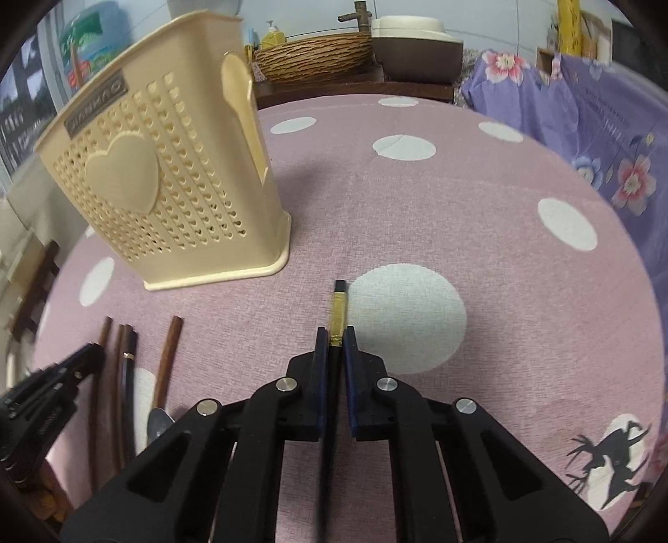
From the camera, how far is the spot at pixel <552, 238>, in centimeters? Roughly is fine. About 15 centimeters
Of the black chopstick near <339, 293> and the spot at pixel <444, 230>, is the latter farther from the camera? Yes
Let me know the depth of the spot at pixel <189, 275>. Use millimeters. About 166 millimeters
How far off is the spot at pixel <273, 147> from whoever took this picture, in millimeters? About 302 millimeters
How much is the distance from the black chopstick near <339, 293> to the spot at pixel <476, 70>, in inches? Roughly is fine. About 28 inches
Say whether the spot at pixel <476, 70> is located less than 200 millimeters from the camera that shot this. No
